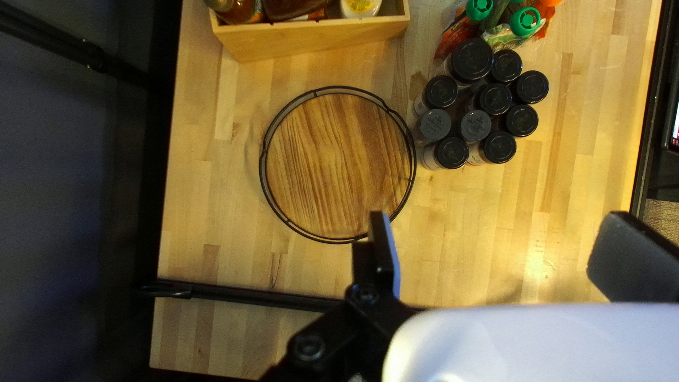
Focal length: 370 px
Input: Can the hand, opened 7 cm, get around the black-lidded spice jar at (446, 153)? Write 1 for yes and 0 for no.
Output: 1
Input: In the real world, how long is the black-lidded spice jar at (446, 153)? Give it in cm. No need to be exact.
Output: 7 cm
Input: Need depth of the round wooden board from the camera. Give it in cm. No need to be exact.
Output: 59 cm
Input: The wooden box is how far from the camera? Give it in cm. No need to be exact.
Output: 53 cm
